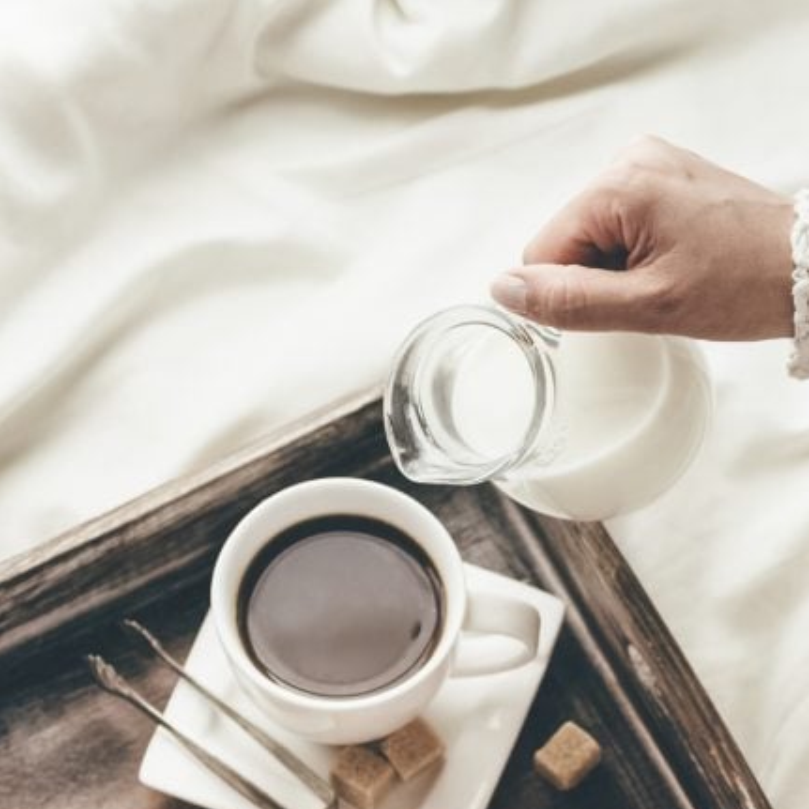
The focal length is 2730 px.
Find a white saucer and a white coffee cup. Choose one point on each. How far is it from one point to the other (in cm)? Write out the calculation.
White saucer: at (412, 808), depth ~ 95.4 cm
White coffee cup: at (412, 693), depth ~ 91.6 cm
Offset in the image plane ~ 4.1 cm
Depth offset = 95.4 - 91.6 = 3.8 cm
Total distance = sqrt(offset in the image plane**2 + depth offset**2) = sqrt(4.1**2 + 3.8**2) = 5.6 cm
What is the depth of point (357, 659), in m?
0.935
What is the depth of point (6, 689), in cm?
99.5
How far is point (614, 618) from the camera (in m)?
0.971
